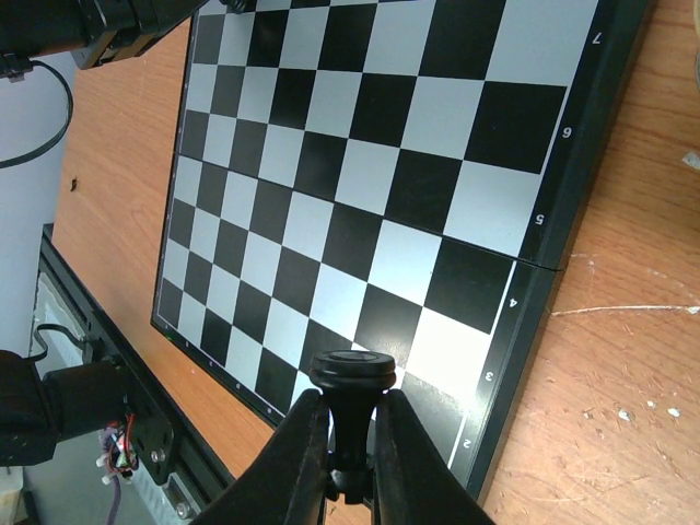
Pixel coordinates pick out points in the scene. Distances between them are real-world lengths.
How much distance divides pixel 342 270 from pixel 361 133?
2.68 inches

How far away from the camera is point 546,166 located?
0.156 meters

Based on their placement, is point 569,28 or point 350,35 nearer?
point 569,28

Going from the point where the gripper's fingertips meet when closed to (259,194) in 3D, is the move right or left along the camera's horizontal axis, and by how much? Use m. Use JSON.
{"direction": "left", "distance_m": 0.055}

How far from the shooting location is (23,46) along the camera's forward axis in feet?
0.605

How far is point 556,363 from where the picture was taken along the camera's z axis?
171 mm

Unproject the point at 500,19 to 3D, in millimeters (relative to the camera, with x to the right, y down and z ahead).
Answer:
(58, -93, 164)

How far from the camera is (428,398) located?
0.190 meters

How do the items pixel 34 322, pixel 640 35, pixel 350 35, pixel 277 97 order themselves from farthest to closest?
pixel 34 322
pixel 277 97
pixel 350 35
pixel 640 35

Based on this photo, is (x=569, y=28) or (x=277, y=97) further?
(x=277, y=97)

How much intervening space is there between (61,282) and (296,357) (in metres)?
0.452

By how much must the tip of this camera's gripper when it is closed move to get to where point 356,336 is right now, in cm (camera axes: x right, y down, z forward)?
(0.2, 0.5, 11.8)

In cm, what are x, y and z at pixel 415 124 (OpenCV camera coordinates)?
(2.9, -6.0, 18.9)

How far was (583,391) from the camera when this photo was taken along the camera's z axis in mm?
165

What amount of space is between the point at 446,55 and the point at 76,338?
0.478 meters

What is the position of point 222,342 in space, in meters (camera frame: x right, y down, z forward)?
(-0.085, 0.055, 0.286)

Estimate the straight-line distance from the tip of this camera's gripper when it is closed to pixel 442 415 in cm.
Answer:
10.4

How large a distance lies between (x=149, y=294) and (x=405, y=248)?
0.928ft

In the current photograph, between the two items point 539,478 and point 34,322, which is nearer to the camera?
point 539,478

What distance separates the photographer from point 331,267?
222 millimetres

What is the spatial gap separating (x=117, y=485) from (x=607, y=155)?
1.662 ft

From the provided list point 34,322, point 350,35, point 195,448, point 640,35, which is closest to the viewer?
point 640,35

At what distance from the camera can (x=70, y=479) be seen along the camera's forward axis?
0.545m

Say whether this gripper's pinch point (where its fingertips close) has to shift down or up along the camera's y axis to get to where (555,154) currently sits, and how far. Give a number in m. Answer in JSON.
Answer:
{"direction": "up", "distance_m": 0.071}

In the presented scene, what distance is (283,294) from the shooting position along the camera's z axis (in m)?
0.246

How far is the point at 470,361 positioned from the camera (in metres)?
0.177

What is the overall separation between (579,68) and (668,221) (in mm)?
61
